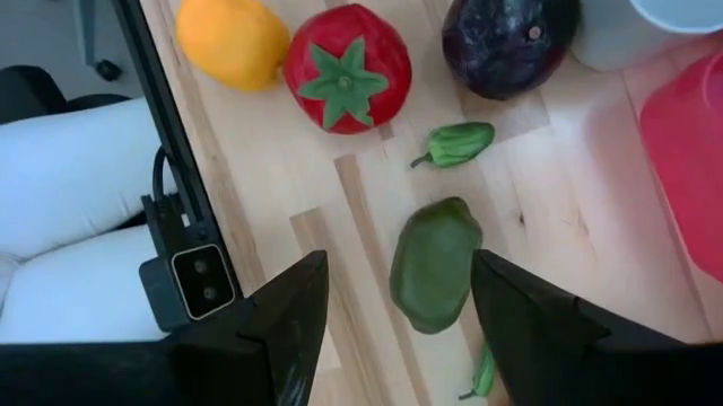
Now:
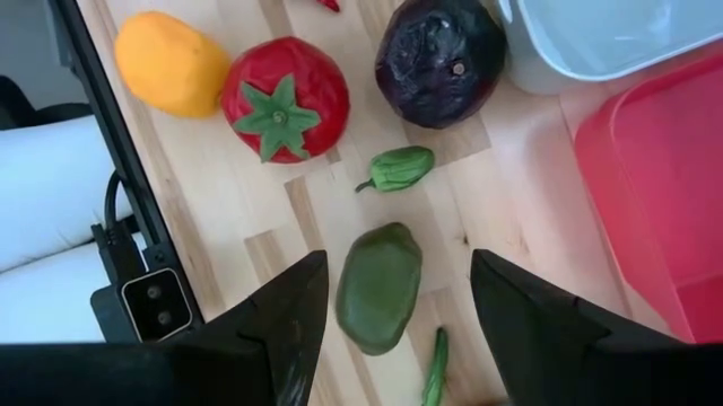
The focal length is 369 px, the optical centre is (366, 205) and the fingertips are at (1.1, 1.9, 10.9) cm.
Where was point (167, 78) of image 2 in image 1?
[228, 46]
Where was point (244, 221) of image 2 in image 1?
[291, 198]
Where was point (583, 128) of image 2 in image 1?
[652, 101]
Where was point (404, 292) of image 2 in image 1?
[463, 268]
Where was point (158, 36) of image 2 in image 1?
[222, 3]
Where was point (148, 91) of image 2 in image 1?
[207, 60]
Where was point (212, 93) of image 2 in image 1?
[271, 63]
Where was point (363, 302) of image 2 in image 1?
[420, 277]
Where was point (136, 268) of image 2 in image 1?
[183, 242]
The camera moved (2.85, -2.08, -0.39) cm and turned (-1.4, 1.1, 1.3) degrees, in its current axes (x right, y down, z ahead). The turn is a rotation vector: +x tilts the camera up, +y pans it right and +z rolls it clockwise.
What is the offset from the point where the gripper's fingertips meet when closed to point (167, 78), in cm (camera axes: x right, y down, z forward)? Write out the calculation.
Match in image 1: (228, 46)
Lens distortion: small
With the camera's turn undone = (228, 46) rotated by (1.4, -1.1, -1.3) degrees = (215, 37)
Disparity in x = 215 - 167 = 48 px
Pixels from centre = 215 - 366 = -151 px
Depth = (focal length * move right - pixels from centre * move ahead) / disparity = (369 * 2.85 - (-151) * (-0.39)) / 48 = (1051.65 - 58.89) / 48 = 992.76 / 48 = 20.7 cm
Right of the camera ~ -11.4 cm
Down from the camera ~ -7.2 cm
Offset = (right, down, depth) - fingertips = (-11.4, -7.2, 20.7) - (1.1, 1.9, 10.9) = (-12.5, -9.1, 9.8) cm
Between the fingers? no
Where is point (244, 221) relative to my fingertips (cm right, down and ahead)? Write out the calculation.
Match in image 1: (291, 198)
Lens distortion: small
With the camera's turn undone = (291, 198) rotated by (1.4, -1.1, -1.3) degrees = (283, 191)
Disparity in x = 283 - 244 = 39 px
Pixels from centre = 283 - 366 = -83 px
Depth = (focal length * move right - pixels from centre * move ahead) / disparity = (369 * 2.85 - (-83) * (-0.39)) / 39 = (1051.65 - 32.37) / 39 = 1019.28 / 39 = 26.1 cm
Right of the camera = (x - centre x) * depth / focal length = (244 - 366) * 26.1 / 369 = -8.6 cm
Down from the camera = (y - centre y) * depth / focal length = (221 - 205) * 26.1 / 369 = 1.1 cm
Offset = (right, down, depth) - fingertips = (-8.6, 1.1, 26.1) - (1.1, 1.9, 10.9) = (-9.7, -0.8, 15.2) cm
Between the fingers? no
